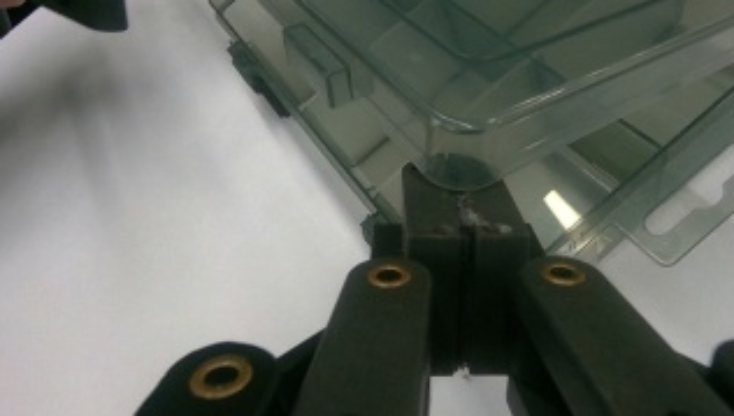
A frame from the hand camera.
<question>Estimate the camera's range to pixel (284,245).</question>
<answer>20.8 cm</answer>
<question>Pixel (145,201) and pixel (572,184): which one is nearer to the camera?</question>
<answer>Pixel (572,184)</answer>
<question>How much distance lies between pixel (24,298) and pixel (284,245), point to point?</question>
<answer>15.2 cm</answer>
<question>Pixel (679,331) and pixel (75,182): which of them is farther from the lens?</question>
<answer>Pixel (75,182)</answer>
<question>Which is further into the scene, pixel (24,298) or pixel (400,289)?</question>
<answer>Pixel (24,298)</answer>
